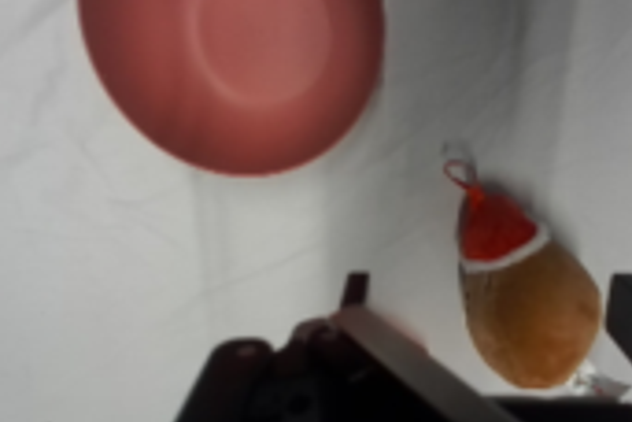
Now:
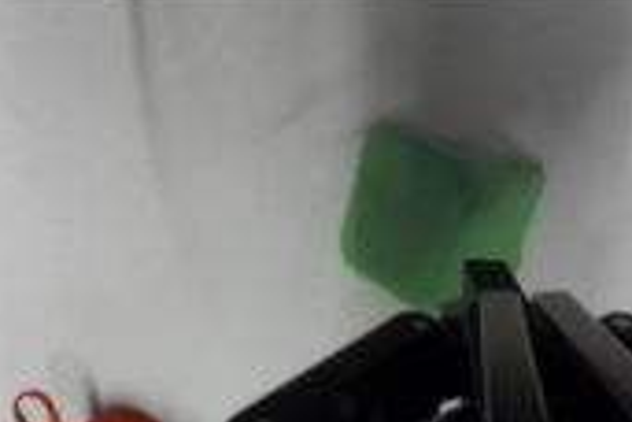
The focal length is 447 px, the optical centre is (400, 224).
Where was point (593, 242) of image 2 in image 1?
out of view
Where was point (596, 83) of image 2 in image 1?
out of view
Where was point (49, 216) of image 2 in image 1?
[469, 20]
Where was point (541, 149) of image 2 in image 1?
out of view
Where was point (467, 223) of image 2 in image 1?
out of view
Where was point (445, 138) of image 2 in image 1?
out of view
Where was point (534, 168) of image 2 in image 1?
out of view
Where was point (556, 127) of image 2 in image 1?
out of view
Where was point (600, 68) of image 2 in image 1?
out of view
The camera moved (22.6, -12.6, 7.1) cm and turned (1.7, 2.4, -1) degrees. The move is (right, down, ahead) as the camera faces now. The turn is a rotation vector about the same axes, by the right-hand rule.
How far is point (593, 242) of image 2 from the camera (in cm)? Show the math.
Same point in image 1: out of view, so can't triangulate
Depth ≈ 25.4 cm
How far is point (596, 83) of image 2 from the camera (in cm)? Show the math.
Same point in image 1: out of view, so can't triangulate
Depth ≈ 23.1 cm
